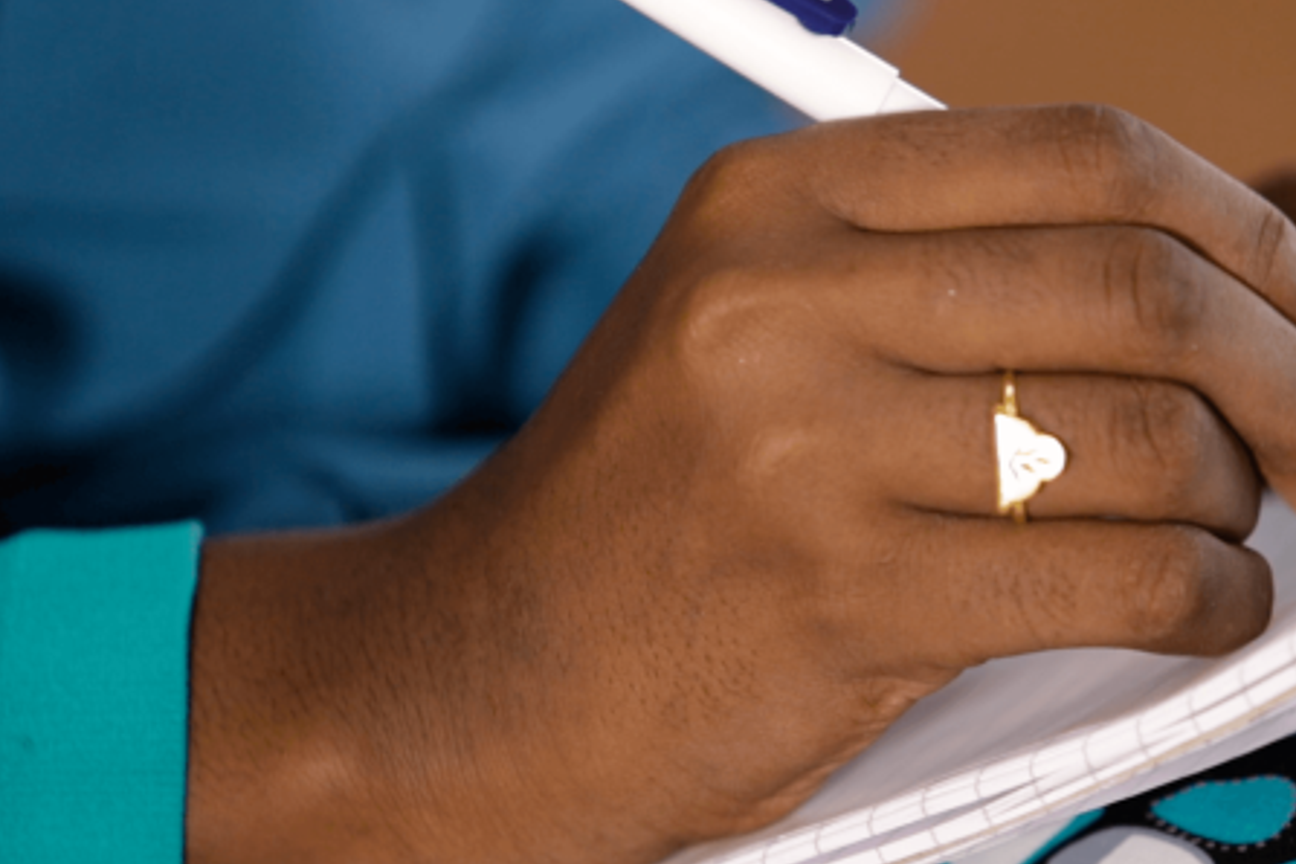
How much more distant than the gold ring at <1022, 456> is point <363, 355>?

~0.148 meters

Tell which is farther away: point <88, 494> or point <166, 563>.

Point <88, 494>

More than 0.47 meters between the camera and the pen at <810, 44>?

No

